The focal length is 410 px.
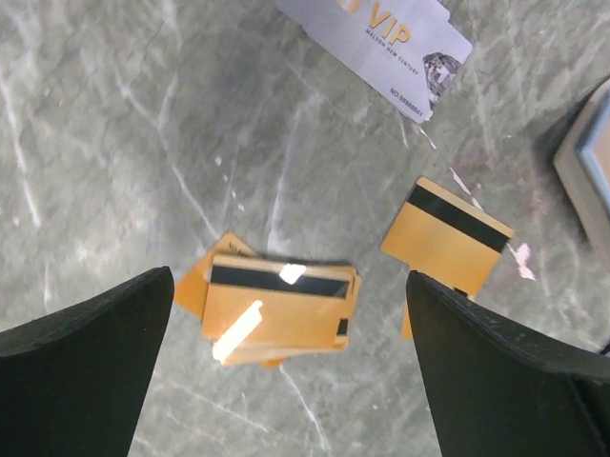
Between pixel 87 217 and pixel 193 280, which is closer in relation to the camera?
pixel 87 217

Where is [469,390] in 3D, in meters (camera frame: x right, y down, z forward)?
(0.037, 0.037, 0.093)

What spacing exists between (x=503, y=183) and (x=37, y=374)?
27.6 cm

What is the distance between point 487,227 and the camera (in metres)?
0.28

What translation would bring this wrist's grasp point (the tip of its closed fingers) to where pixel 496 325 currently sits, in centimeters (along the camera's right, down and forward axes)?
(5.0, 0.4, -5.5)

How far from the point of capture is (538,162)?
0.903 ft

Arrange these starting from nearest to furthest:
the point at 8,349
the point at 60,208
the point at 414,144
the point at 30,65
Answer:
the point at 8,349, the point at 30,65, the point at 60,208, the point at 414,144

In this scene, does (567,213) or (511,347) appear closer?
(511,347)

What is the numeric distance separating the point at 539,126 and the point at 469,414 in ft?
0.78

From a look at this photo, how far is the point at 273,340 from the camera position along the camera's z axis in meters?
0.26

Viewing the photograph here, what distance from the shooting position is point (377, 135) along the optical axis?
9.71 inches

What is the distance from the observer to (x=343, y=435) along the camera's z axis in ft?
0.99

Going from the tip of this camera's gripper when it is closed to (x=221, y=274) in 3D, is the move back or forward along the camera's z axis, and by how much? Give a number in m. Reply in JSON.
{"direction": "forward", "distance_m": 0.092}

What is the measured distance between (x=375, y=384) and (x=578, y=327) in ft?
0.56

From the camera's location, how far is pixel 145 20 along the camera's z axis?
20.5 centimetres

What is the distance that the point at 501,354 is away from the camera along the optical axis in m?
0.08

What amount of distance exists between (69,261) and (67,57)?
107 millimetres

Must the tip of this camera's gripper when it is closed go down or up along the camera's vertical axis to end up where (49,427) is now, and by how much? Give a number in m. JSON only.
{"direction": "down", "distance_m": 0.020}

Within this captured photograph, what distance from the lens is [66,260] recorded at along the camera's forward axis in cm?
22.8

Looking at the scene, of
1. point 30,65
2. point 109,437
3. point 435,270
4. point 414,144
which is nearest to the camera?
point 109,437

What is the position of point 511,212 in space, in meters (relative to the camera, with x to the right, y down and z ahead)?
(0.142, -0.011, 0.281)

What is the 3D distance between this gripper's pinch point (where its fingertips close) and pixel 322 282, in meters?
0.11

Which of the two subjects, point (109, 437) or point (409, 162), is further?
point (409, 162)

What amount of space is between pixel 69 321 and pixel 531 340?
101 mm

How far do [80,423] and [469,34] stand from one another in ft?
0.87

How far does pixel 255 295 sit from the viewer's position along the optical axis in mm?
250

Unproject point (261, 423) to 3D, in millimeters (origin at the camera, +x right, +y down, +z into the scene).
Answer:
(-30, 136, 285)
